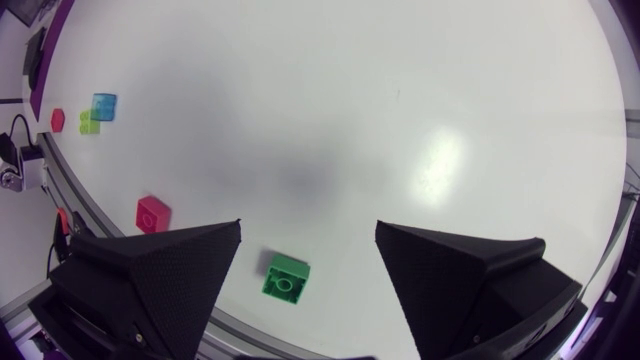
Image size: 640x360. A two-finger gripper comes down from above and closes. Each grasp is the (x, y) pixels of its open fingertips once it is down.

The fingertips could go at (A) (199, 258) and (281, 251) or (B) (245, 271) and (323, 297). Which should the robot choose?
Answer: B

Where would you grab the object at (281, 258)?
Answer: [[258, 264], [317, 284]]

